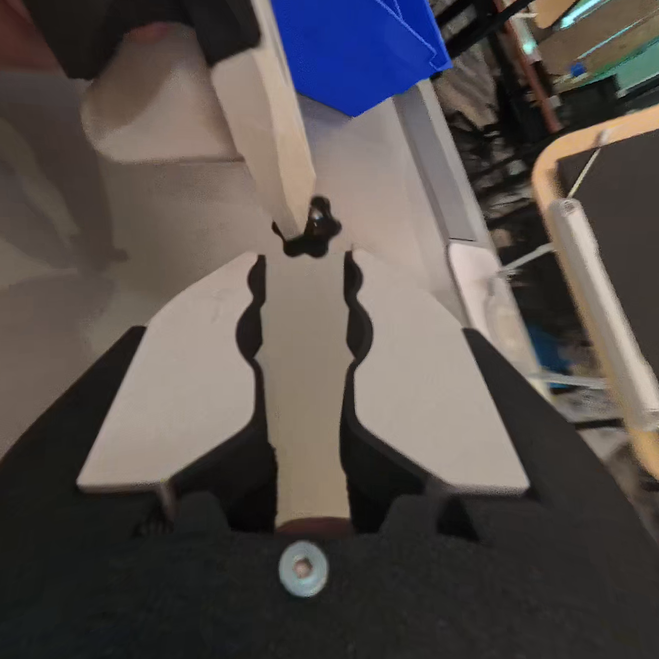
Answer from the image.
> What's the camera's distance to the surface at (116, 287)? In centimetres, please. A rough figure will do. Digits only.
18
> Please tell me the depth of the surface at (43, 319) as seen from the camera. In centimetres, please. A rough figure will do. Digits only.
16
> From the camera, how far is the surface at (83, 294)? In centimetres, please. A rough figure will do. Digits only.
17
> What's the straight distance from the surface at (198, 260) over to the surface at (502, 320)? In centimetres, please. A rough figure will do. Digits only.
43
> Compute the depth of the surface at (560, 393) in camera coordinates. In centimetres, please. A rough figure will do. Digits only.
238
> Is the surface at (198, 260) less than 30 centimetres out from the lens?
yep
